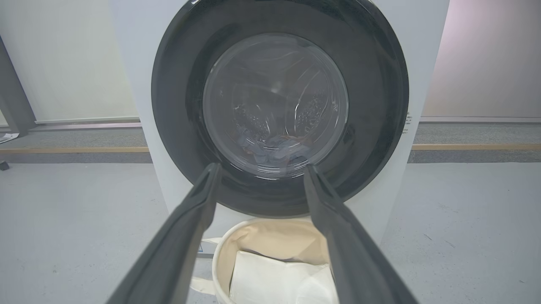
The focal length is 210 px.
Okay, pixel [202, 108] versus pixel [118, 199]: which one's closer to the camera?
pixel [202, 108]
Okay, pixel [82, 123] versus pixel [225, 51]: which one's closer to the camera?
pixel [225, 51]
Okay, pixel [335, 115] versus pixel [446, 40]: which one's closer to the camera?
pixel [335, 115]
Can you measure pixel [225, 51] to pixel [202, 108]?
approximately 132 mm
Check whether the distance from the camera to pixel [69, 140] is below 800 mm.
no
